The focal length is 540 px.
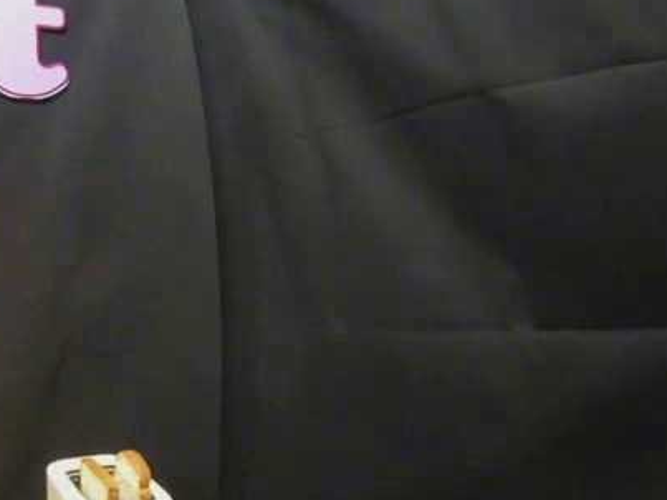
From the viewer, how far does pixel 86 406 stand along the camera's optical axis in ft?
2.700

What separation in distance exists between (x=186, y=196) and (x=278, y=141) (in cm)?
21.9

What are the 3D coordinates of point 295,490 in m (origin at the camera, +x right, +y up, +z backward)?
(-0.030, -0.492, -0.892)

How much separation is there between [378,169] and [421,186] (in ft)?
0.275

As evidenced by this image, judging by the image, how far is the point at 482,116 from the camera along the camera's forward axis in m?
0.776

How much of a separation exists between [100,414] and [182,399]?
17.0 cm

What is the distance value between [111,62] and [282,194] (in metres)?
0.445

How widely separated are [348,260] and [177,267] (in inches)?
12.95

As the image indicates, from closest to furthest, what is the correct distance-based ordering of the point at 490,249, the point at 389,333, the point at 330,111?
the point at 490,249
the point at 389,333
the point at 330,111

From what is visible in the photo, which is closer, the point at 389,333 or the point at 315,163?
the point at 389,333

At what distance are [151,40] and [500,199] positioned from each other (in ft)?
2.482

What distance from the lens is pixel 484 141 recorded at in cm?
77.7

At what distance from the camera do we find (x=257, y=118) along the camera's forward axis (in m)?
1.027

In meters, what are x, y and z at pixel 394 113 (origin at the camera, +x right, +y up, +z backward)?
(0.120, 0.249, -0.863)

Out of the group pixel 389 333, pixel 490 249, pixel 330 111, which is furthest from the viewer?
pixel 330 111

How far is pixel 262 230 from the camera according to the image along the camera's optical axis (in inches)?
39.16

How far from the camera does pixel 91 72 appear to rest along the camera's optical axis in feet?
2.909

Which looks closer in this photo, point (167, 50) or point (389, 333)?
point (389, 333)

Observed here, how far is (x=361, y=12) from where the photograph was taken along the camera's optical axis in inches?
34.98

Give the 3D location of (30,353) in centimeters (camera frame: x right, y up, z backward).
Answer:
(-50.0, -20.2, -75.9)

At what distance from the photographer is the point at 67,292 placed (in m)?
0.817

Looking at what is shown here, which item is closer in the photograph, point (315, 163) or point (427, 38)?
point (427, 38)

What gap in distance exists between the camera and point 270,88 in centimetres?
100.6
